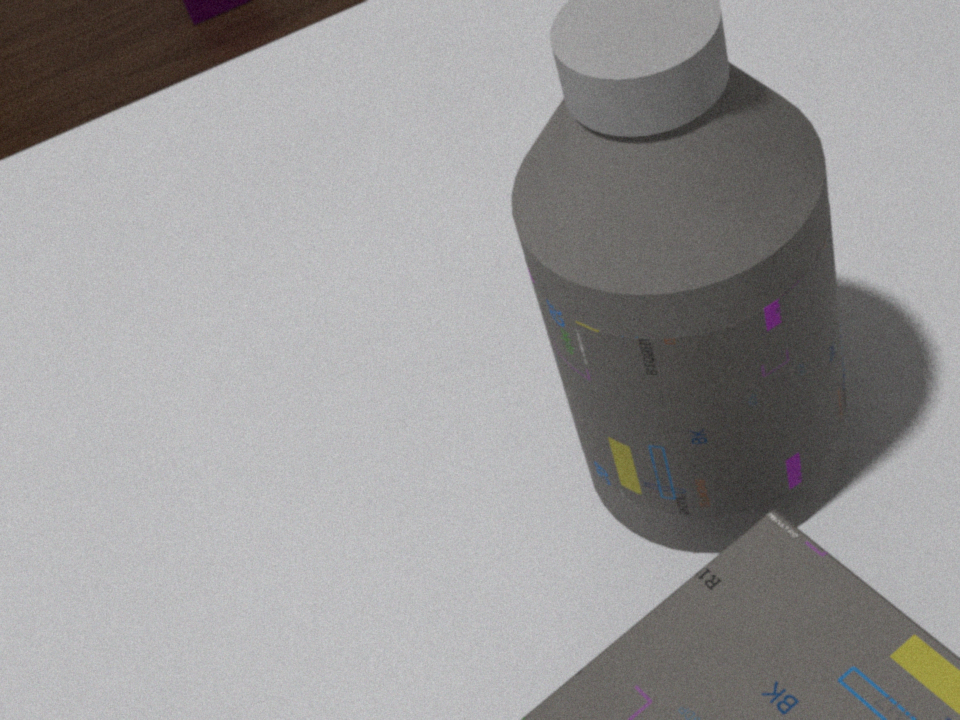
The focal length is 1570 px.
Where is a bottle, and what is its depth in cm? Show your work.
Position in the image: (685, 276)
Edges: (533, 286), (834, 259)
Size in the image = √((834 - 533)² + (286 - 259)²) = 302 px
Physical size ≈ 5.8 cm
Distance = focal length × physical size / size in the image = 1570 × 5.8 / 302 = 30.2 cm
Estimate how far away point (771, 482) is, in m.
0.33
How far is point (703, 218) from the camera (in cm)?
27.7
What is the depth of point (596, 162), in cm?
28.0
